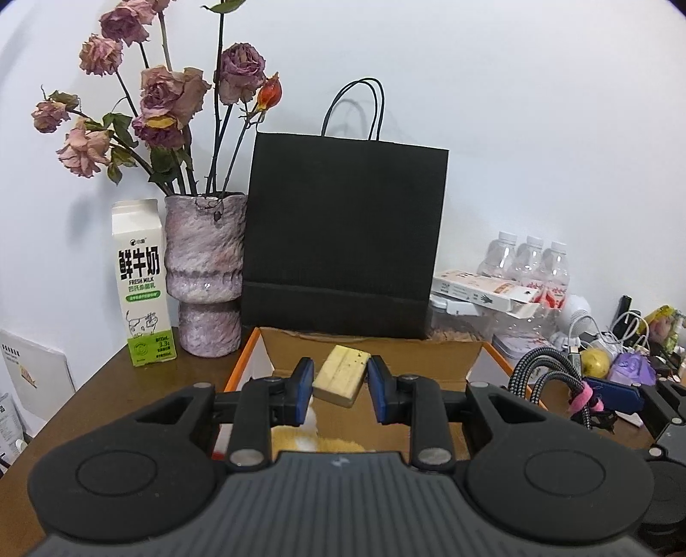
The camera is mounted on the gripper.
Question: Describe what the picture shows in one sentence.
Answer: A black robotic gripper with blue fingertips holds a small pale yellow block in front of a cluttered brown table with an open cardboard box, a black paper bag, a milk carton and a vase of dried flowers.

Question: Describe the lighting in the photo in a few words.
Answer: Bright, even indoor lighting

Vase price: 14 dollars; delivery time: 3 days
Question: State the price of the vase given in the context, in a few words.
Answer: 14 dollars

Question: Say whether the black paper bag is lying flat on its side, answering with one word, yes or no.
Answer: No

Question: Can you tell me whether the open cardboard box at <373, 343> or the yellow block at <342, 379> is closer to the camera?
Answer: the yellow block

